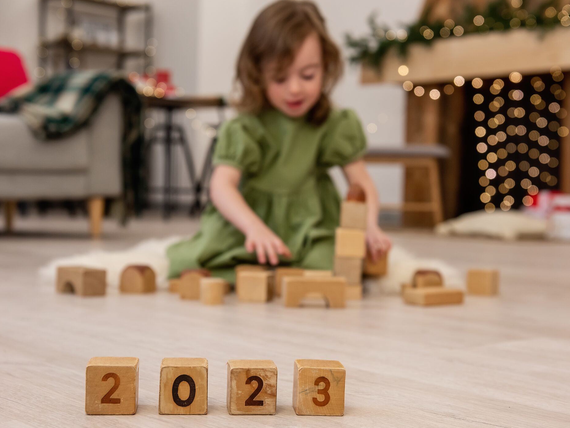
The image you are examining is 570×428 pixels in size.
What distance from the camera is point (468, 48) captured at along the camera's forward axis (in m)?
3.64

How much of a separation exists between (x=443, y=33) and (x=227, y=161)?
2599 millimetres

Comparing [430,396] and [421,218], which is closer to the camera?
[430,396]

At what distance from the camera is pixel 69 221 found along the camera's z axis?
3.67 m

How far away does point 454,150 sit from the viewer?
4.00m

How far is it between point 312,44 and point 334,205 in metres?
0.36

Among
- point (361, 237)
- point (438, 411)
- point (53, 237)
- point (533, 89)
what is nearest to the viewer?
point (438, 411)

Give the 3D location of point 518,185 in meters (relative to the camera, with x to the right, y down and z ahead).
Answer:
(1.25, -0.15, 3.87)

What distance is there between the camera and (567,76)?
3546 mm

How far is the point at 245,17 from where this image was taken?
5.14 meters

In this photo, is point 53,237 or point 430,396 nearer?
point 430,396

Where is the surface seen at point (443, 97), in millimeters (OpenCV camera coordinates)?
(875, -643, 3983)

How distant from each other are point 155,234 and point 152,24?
311cm

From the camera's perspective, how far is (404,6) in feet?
14.0

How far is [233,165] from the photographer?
145cm

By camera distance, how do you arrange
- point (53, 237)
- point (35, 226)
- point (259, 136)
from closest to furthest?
1. point (259, 136)
2. point (53, 237)
3. point (35, 226)

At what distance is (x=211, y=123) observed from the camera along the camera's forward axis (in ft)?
16.9

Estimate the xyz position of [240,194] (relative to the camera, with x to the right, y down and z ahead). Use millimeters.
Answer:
(-91, -39, 1459)

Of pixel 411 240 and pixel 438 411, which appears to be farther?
pixel 411 240

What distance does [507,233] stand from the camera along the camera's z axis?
10.5 ft

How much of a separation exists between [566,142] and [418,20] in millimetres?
996

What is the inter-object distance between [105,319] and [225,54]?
14.4 ft

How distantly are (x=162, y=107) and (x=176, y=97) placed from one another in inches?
7.9
